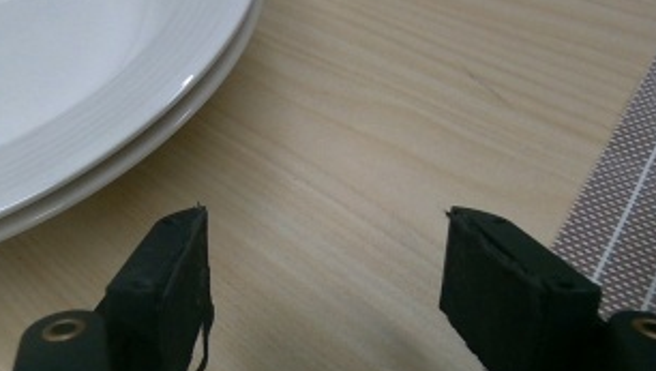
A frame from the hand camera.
Operator: distance camera the point at x=547, y=342
Tell me briefly.
Robot: Looks like 7.1cm.
Operator: For this image, determine the depth of the point at x=7, y=309. Tell me briefly.
Robot: The camera is 12.3cm from the point at x=7, y=309.
Operator: I want to know how far the point at x=189, y=71 is from the point at x=7, y=309. Tell me briefly.
Robot: roughly 8.5cm
Operator: Would you say the point at x=3, y=297 or the point at x=549, y=320 is farther from the camera? Tell me briefly.
Robot: The point at x=3, y=297 is the more distant one.
Operator: How far into the scene is the point at x=476, y=65, counting from the camera? Tell me briefly.
Robot: The depth is 18.2cm.
Operator: Which lies at a shorter distance from the camera: the point at x=545, y=63 or the point at x=189, y=71? Tell me briefly.
Robot: Pretty sure it's the point at x=189, y=71.
